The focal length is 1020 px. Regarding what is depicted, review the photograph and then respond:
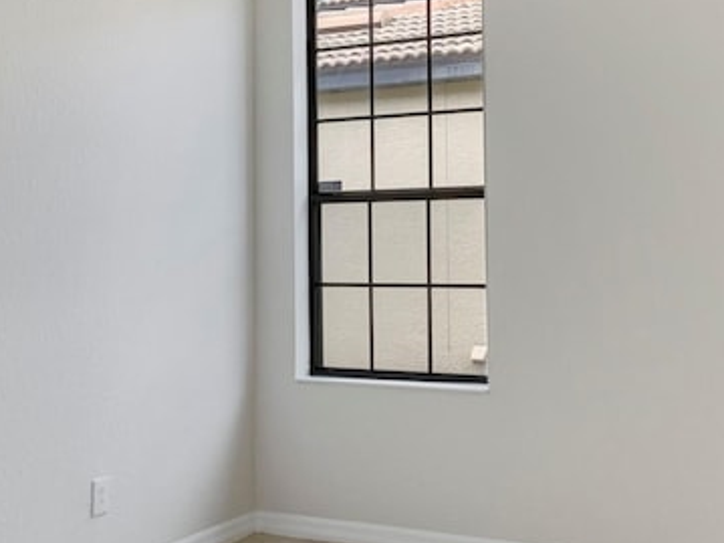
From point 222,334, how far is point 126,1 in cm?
137

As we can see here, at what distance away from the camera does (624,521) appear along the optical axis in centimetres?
364

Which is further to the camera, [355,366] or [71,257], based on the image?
[355,366]

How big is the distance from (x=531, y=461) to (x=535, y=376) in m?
0.31

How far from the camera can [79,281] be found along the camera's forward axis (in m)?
3.52

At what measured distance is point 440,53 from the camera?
4.06m

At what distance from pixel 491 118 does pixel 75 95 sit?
1502 mm

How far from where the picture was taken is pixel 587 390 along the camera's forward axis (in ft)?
12.1

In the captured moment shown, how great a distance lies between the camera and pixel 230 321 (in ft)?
14.0

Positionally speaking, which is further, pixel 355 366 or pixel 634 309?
pixel 355 366

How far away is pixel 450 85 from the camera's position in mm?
4048

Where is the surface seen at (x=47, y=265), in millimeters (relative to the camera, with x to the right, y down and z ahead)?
(-1030, -22, 3387)

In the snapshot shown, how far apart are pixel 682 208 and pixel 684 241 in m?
0.11

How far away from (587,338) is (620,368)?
0.51ft

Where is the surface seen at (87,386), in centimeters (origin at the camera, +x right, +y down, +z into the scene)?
(-94, 39, 356)

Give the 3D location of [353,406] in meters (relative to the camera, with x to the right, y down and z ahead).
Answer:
(-0.03, 0.54, 4.17)

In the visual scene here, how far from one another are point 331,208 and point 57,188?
1.28m

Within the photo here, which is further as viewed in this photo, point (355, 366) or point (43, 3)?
point (355, 366)

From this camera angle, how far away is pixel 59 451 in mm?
3452

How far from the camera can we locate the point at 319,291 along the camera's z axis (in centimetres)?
439

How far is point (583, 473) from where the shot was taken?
371 cm
